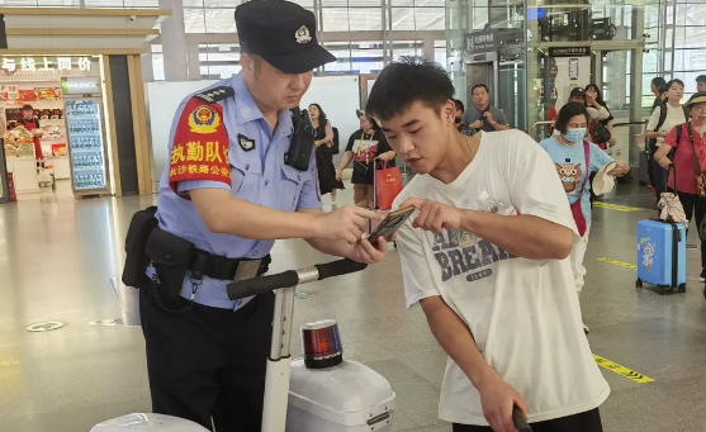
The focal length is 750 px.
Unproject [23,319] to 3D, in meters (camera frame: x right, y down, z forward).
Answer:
(-2.52, 0.80, 5.78)

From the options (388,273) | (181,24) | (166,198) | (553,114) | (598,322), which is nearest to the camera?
(166,198)

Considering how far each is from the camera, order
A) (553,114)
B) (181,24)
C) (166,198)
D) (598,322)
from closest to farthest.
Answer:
(166,198) < (598,322) < (553,114) < (181,24)

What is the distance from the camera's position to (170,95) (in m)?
15.0

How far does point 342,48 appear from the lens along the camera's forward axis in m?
19.1

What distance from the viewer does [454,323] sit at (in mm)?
1721

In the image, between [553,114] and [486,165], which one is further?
[553,114]

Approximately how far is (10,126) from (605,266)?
1355 centimetres

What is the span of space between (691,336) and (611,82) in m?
9.44

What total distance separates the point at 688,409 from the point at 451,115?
2604 mm

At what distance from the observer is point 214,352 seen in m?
1.95

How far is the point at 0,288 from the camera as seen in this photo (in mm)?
6874

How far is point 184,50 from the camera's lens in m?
17.9

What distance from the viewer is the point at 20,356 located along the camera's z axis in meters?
4.86

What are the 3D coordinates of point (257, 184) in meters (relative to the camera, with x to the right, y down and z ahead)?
(-0.24, -0.08, 1.91)

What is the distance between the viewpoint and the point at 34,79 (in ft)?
52.7

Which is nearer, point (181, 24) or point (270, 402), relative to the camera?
point (270, 402)

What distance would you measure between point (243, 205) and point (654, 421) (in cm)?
260

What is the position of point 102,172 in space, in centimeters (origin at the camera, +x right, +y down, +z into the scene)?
(-491, -84, 1479)

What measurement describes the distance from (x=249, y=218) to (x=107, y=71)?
1333cm

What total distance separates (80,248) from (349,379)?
7.51m

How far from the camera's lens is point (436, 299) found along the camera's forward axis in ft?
5.74

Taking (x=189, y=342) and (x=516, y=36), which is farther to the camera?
(x=516, y=36)
